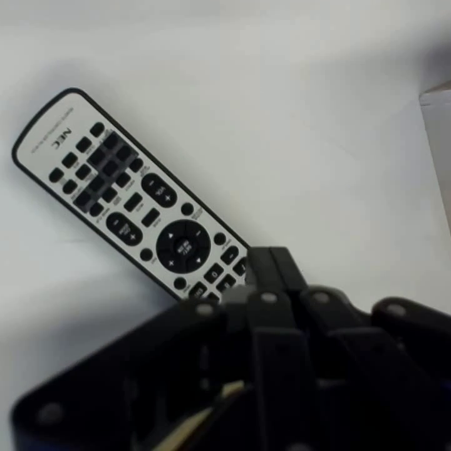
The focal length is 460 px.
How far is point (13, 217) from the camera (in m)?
0.251
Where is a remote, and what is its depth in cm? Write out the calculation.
Pixel: (77, 154)
Edge pixels: (103, 238), (166, 169)
Span in pixels = sqrt((166 - 103)^2 + (238 - 169)^2) = 93 px
Actual span: about 4.9 cm
Depth = focal length * actual span / span in pixels = 460 * 4.9 / 93 = 24.2 cm
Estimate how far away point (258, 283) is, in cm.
14.1
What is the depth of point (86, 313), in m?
0.268
